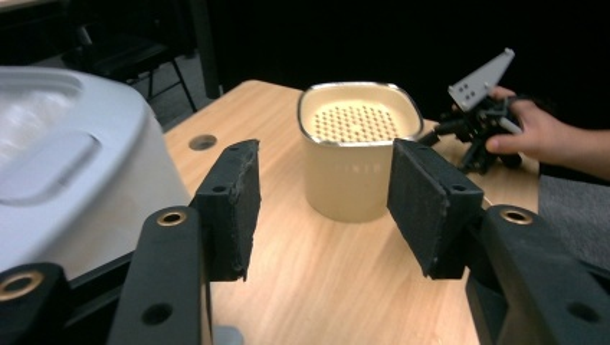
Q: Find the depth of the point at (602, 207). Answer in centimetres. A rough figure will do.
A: 128 centimetres.
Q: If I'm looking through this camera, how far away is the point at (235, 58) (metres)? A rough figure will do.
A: 1.59 metres.
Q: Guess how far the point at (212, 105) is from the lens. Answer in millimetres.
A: 661 millimetres.
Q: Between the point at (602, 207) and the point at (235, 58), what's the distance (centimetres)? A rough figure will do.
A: 177 centimetres.
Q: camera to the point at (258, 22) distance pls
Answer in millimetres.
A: 1352 millimetres.
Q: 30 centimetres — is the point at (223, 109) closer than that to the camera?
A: Nope.
